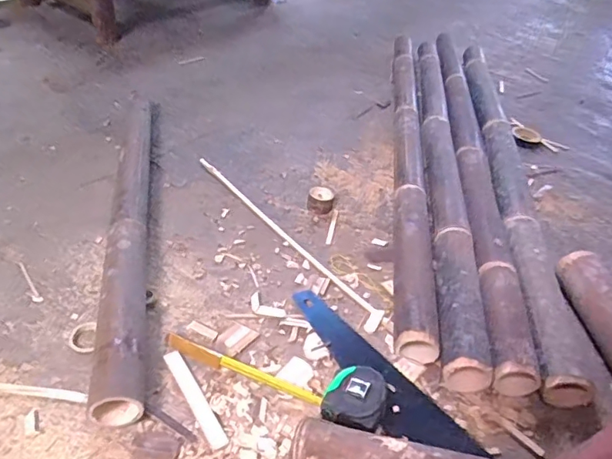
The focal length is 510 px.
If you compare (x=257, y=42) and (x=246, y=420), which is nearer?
(x=246, y=420)

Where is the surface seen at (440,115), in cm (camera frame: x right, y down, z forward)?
(34.2, -28.9, 129.5)

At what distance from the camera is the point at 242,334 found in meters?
0.776

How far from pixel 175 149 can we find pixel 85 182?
0.225 m

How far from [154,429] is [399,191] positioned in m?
0.648

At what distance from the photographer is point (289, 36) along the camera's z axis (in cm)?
183.5

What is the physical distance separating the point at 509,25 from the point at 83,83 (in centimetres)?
186.5

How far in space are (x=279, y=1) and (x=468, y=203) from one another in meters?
1.502

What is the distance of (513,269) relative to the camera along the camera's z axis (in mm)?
865

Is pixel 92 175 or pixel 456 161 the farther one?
pixel 456 161

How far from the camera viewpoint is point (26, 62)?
144.7 centimetres

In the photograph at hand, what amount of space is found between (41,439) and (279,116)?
3.104 feet

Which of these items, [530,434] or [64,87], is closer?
[530,434]

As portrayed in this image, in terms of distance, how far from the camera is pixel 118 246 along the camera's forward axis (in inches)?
31.73

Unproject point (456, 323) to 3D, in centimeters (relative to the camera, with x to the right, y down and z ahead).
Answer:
(22.6, 14.1, 76.4)

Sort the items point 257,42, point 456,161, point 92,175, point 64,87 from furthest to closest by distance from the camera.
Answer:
point 257,42 > point 64,87 > point 456,161 > point 92,175

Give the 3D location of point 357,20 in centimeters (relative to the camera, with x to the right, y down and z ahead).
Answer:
(19.6, -79.5, 193.8)

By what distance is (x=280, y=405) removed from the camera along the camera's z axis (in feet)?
2.251

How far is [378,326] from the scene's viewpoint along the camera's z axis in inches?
32.66

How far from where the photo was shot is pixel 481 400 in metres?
0.725

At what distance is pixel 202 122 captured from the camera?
1293mm

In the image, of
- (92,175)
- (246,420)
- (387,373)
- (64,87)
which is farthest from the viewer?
(64,87)

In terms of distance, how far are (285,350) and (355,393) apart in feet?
0.478
